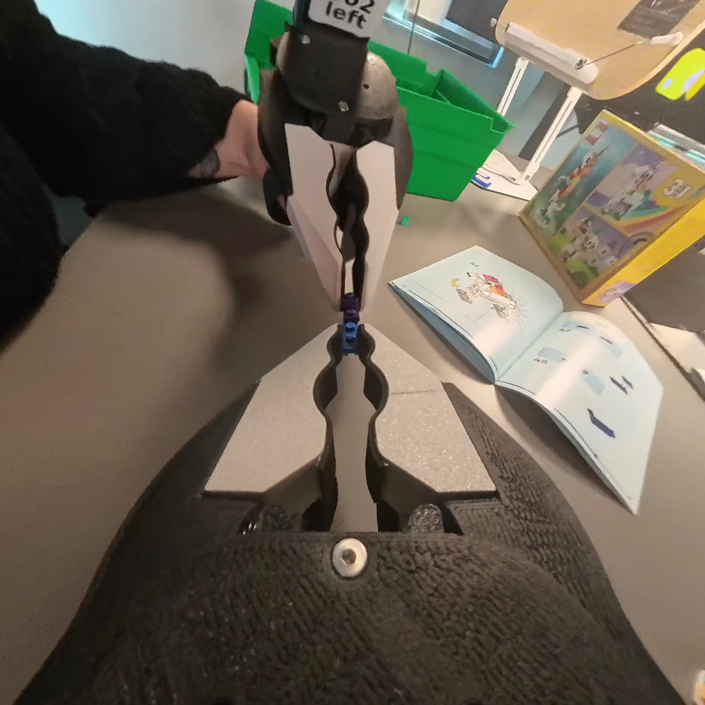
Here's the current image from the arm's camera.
Give the 3D distance separating the small blue brick seen at column 350, row 335 and the green bin seen at column 438, row 129. 32.2 cm
Give the 3D distance separating the purple brick seen at column 350, row 305 and the surface at column 702, row 78. 193.6 cm
Give the 3D distance separating the yellow set box seen at column 618, row 209 and the surface at column 386, row 296. 29.4 cm
Give the 3D distance separating the surface at column 35, row 578 and the surface at column 577, row 410. 31.2 cm
Give the 3D distance separating the surface at column 348, row 329 and the surface at column 406, row 7. 295.6 cm
Please tell me the depth of the small blue brick seen at column 350, row 335 as seen from the camera. 14.3 cm
Need depth of the surface at column 35, row 578 from the camera. 11.0 cm
Give me the depth of the green bin seen at column 438, row 129. 33.2 cm
